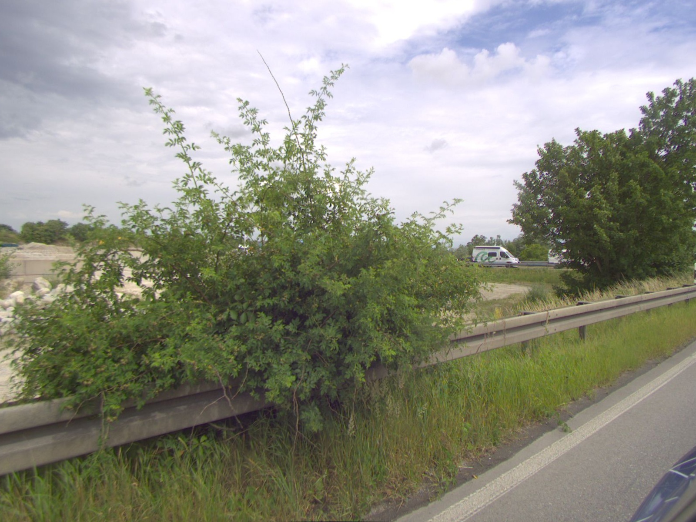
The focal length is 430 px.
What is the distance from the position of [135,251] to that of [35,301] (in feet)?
1.92

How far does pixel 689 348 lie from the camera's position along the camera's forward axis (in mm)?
7334

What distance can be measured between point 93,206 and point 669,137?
23.3m

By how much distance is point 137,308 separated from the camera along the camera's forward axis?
2.75 m

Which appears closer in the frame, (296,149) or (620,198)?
(296,149)

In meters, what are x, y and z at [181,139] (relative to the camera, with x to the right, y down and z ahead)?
(-1.11, -0.77, 2.82)

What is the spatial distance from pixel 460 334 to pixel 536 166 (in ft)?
32.9

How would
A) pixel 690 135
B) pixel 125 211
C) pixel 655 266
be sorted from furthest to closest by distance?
pixel 655 266 → pixel 690 135 → pixel 125 211

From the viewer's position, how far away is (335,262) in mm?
2769

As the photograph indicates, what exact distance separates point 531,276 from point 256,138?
149ft

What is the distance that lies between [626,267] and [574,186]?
15.6 ft

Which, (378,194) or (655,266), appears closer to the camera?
(378,194)

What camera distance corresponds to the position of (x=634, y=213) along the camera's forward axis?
20.0 m

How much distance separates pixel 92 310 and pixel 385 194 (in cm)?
228

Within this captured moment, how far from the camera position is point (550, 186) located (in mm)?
21986

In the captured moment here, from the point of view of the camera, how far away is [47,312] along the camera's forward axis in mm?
2318

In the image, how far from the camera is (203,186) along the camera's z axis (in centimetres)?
260

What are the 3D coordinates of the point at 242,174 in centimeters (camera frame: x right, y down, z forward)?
(-83, -65, 334)

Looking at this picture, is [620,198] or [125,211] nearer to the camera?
[125,211]

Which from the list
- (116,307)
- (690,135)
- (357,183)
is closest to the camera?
(116,307)

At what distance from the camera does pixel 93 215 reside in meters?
2.31

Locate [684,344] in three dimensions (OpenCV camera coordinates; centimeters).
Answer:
(564, 135, 743)

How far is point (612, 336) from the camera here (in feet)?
23.0
